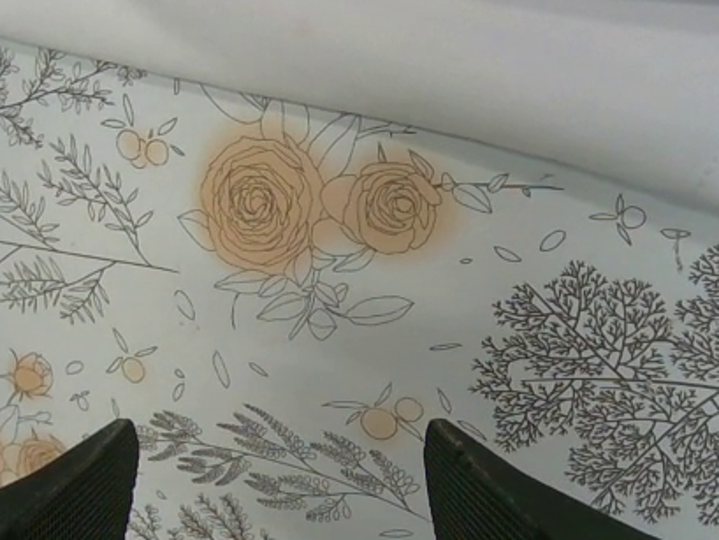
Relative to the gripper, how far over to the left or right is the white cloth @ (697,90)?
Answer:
right by 10 cm
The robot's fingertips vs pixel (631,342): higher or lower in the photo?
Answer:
lower
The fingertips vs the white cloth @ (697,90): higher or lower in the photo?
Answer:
lower
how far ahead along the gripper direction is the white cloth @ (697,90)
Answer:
7 cm
